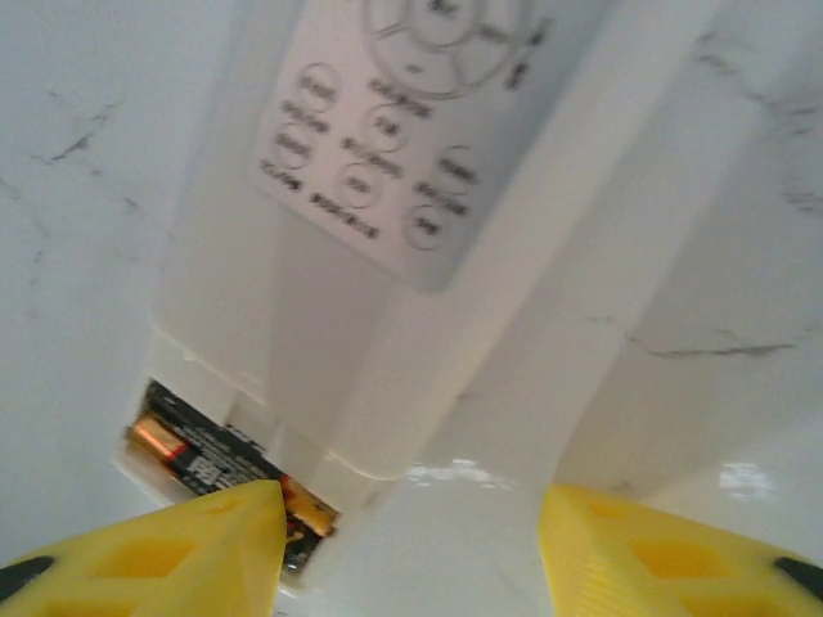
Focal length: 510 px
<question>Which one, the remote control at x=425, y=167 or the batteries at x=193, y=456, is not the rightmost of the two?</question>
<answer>the batteries</answer>
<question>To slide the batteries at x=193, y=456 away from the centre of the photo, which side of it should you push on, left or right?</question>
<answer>right</answer>
